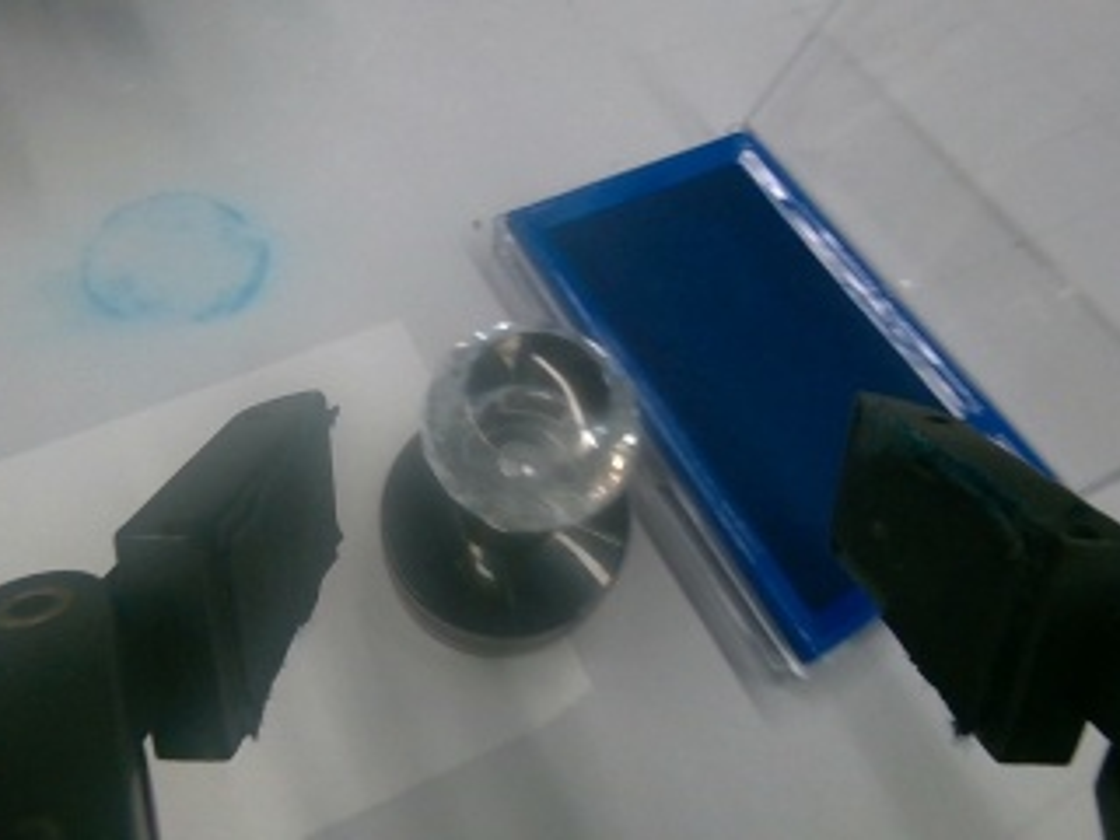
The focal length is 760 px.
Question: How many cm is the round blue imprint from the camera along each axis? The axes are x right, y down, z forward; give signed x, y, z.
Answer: [-9.3, -4.2, 20.4]

